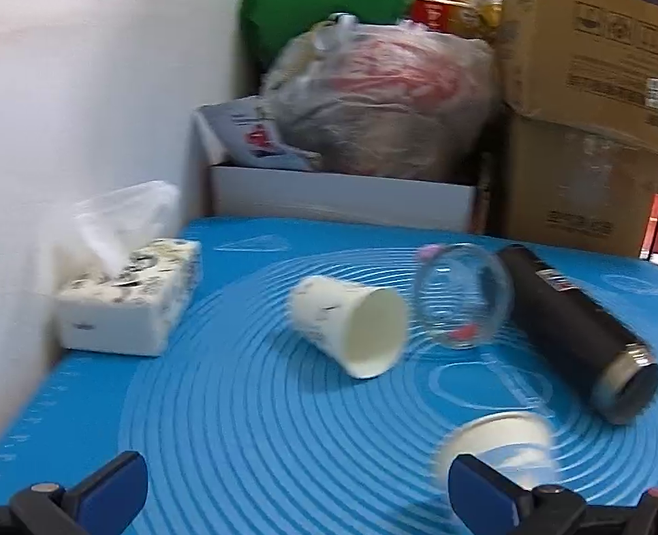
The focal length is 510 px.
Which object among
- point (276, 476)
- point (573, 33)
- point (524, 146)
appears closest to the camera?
point (276, 476)

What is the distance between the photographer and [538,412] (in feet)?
1.14

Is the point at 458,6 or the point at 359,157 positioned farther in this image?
the point at 458,6

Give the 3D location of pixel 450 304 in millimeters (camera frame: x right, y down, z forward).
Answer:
(106, 31, 434)

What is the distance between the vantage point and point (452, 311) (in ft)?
1.42

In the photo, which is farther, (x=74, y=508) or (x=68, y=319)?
(x=68, y=319)

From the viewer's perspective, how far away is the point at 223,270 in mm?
544

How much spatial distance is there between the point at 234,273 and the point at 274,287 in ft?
0.18

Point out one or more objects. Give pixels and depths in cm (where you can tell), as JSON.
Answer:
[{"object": "tissue box", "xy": [129, 306], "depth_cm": 36.8}, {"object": "white paper cup", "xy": [353, 330], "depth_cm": 36.2}, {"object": "black flask", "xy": [582, 339], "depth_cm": 35.0}, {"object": "clear glass", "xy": [463, 304]}]

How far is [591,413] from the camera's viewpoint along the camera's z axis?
13.63 inches

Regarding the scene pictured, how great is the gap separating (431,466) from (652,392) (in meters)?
0.19

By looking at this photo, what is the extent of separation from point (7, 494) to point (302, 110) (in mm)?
630

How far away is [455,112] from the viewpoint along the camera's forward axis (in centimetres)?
72.7

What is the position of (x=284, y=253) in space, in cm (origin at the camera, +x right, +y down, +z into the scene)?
(-5.2, -1.6, 59.5)

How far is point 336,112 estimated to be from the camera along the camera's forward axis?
0.72 m

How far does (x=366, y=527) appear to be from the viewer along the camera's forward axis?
0.819 feet

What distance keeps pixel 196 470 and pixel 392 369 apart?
0.576ft

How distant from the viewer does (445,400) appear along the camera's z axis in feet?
1.18
